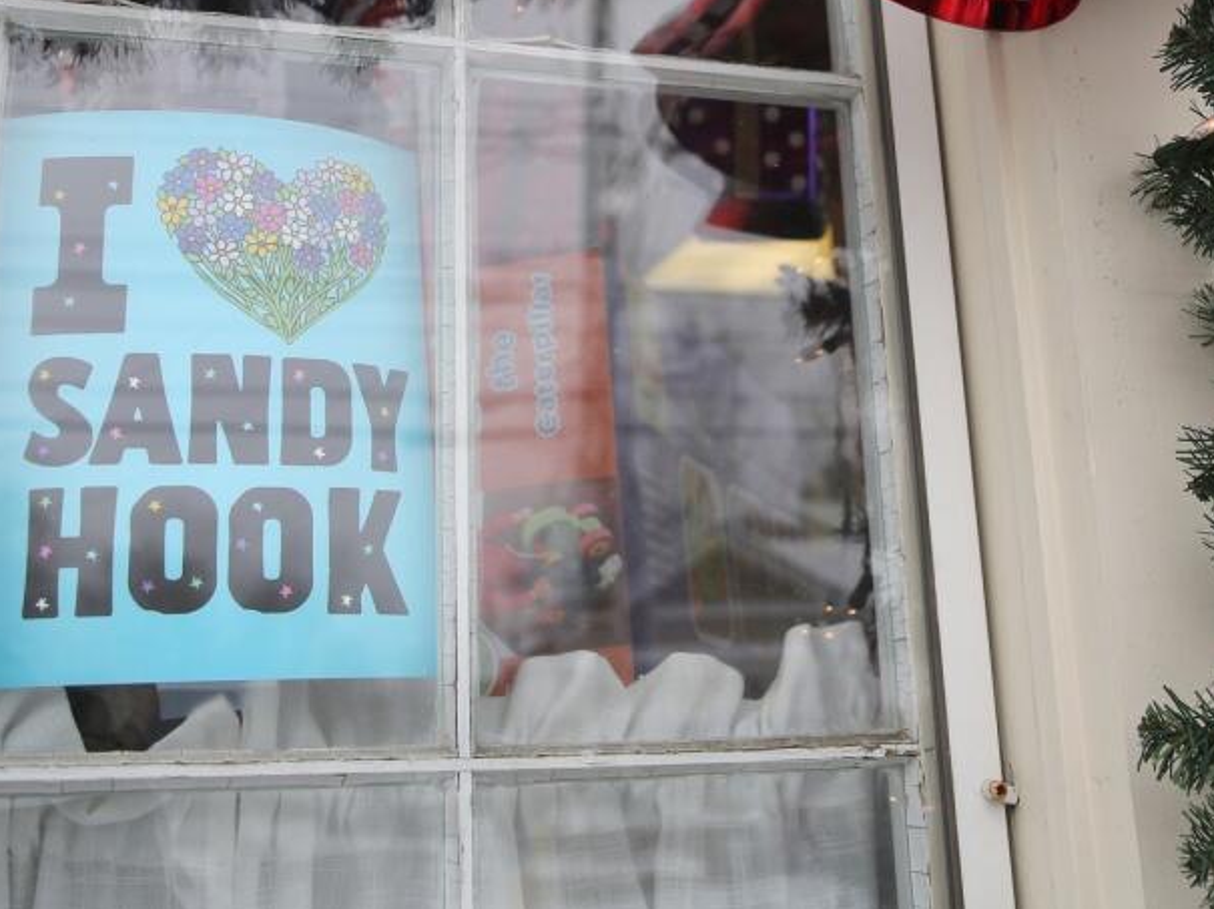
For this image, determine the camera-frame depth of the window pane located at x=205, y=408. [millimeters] 1294 millimeters.
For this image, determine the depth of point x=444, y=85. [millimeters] 1411 millimeters.
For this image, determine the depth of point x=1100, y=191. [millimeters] 1375 millimeters.
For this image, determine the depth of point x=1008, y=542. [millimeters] 1355 millimeters.
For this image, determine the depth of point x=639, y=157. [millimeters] 1442 millimeters.
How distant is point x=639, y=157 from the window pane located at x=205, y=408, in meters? Close to 0.318 meters.
